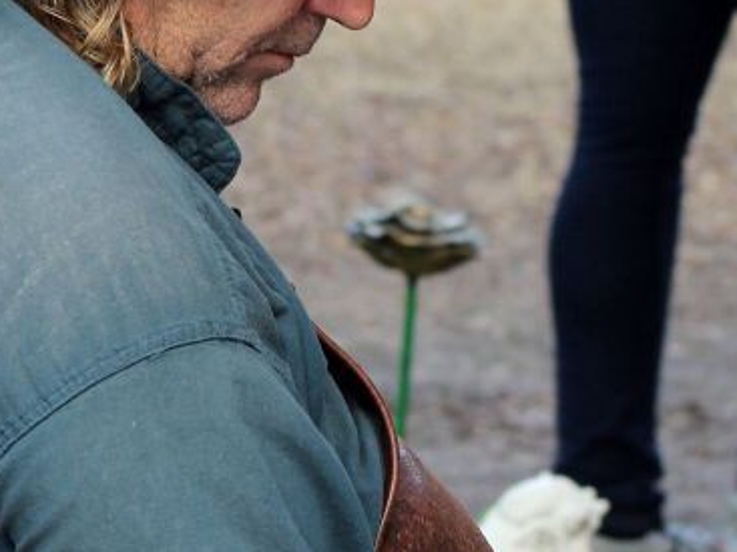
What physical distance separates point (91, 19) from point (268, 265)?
192 mm

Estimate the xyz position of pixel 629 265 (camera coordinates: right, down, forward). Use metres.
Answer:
(0.34, -0.01, 6.65)

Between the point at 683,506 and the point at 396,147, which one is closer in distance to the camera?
the point at 683,506

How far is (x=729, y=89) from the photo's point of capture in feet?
42.3

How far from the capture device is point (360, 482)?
121 inches

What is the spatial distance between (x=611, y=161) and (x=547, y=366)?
8.75 feet

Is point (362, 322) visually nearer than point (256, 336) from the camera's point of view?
No

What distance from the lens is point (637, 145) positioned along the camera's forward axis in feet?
21.6

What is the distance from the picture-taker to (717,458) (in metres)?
8.44

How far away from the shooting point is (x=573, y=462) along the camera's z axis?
22.4 feet

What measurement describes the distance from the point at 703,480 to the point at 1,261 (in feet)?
18.4

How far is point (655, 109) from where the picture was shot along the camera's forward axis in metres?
6.54

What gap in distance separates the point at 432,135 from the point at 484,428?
359 cm

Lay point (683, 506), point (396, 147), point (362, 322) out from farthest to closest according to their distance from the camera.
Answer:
point (396, 147), point (362, 322), point (683, 506)

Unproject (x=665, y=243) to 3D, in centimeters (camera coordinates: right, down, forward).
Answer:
(39, -4, 673)

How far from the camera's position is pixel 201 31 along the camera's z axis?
10.1 ft

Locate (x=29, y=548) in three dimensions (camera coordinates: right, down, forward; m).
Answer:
(-0.17, 0.14, 2.66)

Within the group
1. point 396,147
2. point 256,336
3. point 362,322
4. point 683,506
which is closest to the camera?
point 256,336

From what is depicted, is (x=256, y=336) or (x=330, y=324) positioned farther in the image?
(x=330, y=324)

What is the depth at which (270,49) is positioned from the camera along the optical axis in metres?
3.15

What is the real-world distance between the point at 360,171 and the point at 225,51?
850 centimetres

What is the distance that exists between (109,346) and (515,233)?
26.7ft

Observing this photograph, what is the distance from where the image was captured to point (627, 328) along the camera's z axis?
668cm
